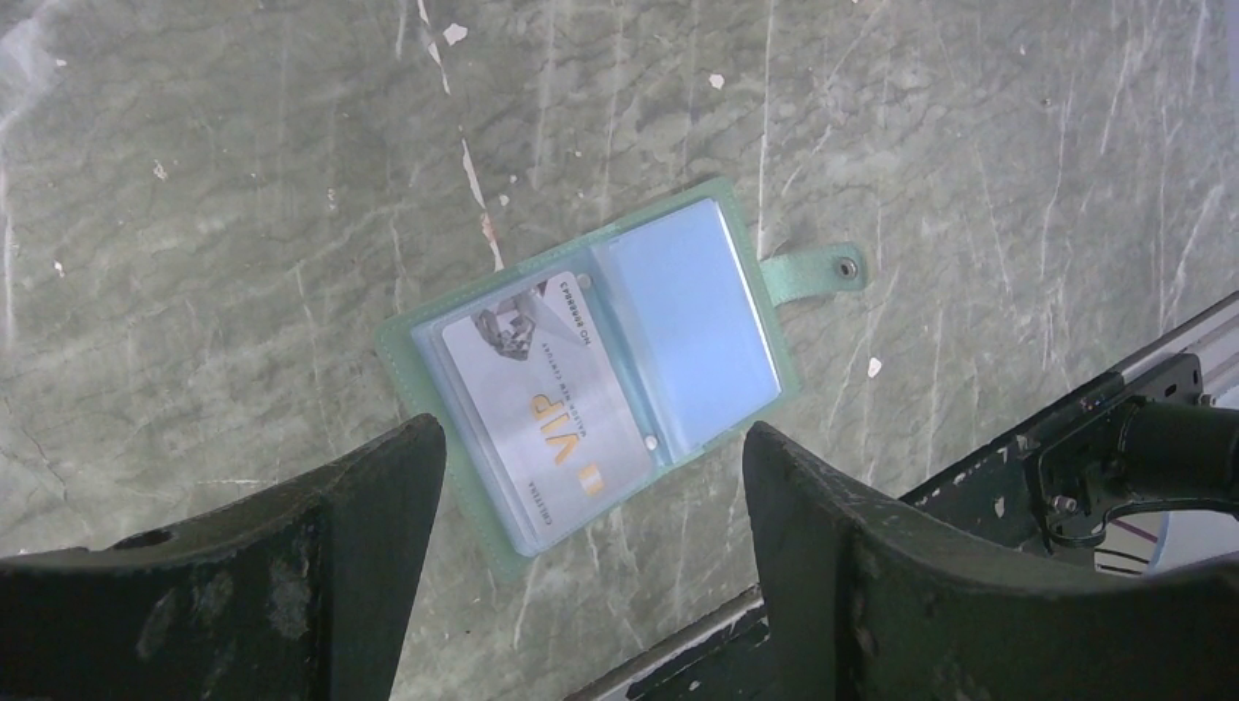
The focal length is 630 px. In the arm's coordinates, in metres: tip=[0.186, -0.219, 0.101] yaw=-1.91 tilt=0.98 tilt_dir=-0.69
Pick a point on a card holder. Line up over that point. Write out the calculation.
Card holder: at (595, 361)
Where the gripper would land: (494, 405)
Offset right in the image ≈ 0.039 m
Offset up in the image ≈ 0.016 m
Image right, in the arm's axes = (cos(yaw), sin(yaw)) = (cos(-1.91), sin(-1.91)) = (-0.333, -0.943)
Image up, in the arm's axes = (-sin(yaw), cos(yaw)) = (0.943, -0.333)
Move = offset right * image right + offset up * image up = 0.039 * (-0.333, -0.943) + 0.016 * (0.943, -0.333) = (0.002, -0.042) m
Goal = tip + move = (0.186, -0.219) + (0.002, -0.042) = (0.188, -0.261) m
Length of the move = sqrt(0.002^2 + (-0.042)^2) = 0.042 m
Lined up already (within 0.02 m)? 0.042 >= 0.02, so no
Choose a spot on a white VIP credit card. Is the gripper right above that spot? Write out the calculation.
White VIP credit card: at (526, 351)
Where the gripper would land: (494, 405)
Offset right in the image ≈ 0.011 m
Offset up in the image ≈ 0.019 m
Image right, in the arm's axes = (cos(yaw), sin(yaw)) = (cos(-1.91), sin(-1.91)) = (-0.333, -0.943)
Image up, in the arm's axes = (-sin(yaw), cos(yaw)) = (0.943, -0.333)
Move = offset right * image right + offset up * image up = 0.011 * (-0.333, -0.943) + 0.019 * (0.943, -0.333) = (0.014, -0.017) m
Goal = tip + move = (0.186, -0.219) + (0.014, -0.017) = (0.200, -0.236) m
Length of the move = sqrt(0.014^2 + (-0.017)^2) = 0.022 m
Lined up (within 0.02 m)? 0.022 >= 0.02, so no
